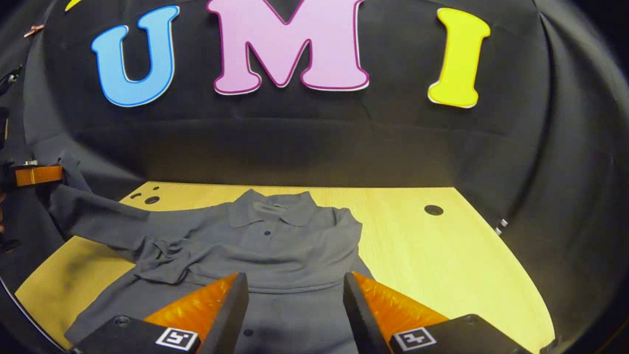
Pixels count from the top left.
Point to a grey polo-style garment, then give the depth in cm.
x=273, y=251, 43.9 cm
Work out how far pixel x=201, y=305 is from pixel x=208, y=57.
56.8 cm
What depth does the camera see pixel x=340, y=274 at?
37.1 cm
